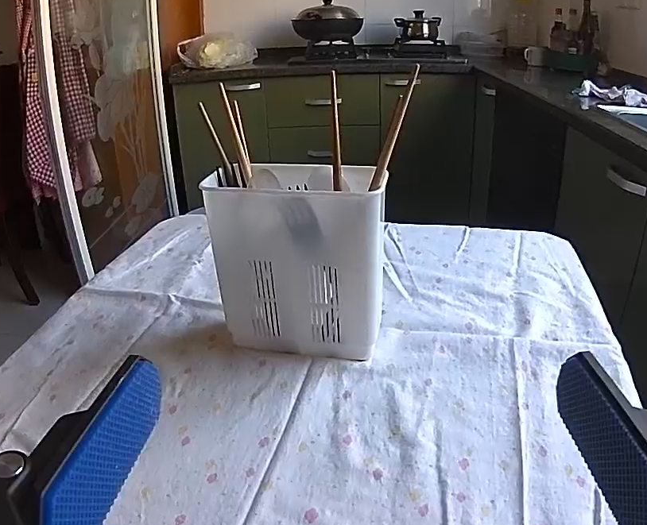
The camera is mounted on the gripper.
Which of these two is further from the camera: the holder at (298, 255), the spot at (579, 175)?
Answer: The spot at (579, 175) is the more distant one.
camera to the spot at (122, 449) distance pls
Round it.
Answer: The spot at (122, 449) sits about 0.1 meters away.
How far would I have to move to get from the holder at (298, 255) to the spot at (579, 175) in a straight line? Round it.
Answer: Close to 0.9 meters.
Give me the depth of the spot at (465, 159). Round it.
Answer: Around 2.0 meters.
what depth is the spot at (346, 317) at
Round it.
Answer: Roughly 0.4 meters.
